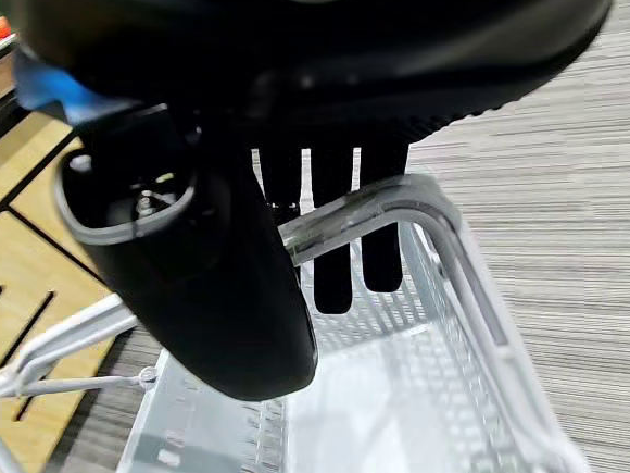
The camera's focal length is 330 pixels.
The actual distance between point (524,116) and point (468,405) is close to 108 centimeters.
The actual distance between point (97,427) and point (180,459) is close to 73 centimeters.
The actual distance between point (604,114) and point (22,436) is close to 162 centimeters.
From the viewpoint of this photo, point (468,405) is 29 centimeters away.
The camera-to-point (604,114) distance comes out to 96 centimeters.
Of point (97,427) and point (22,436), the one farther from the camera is point (97,427).
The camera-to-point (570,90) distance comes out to 107 centimeters.
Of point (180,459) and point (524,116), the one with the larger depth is point (524,116).
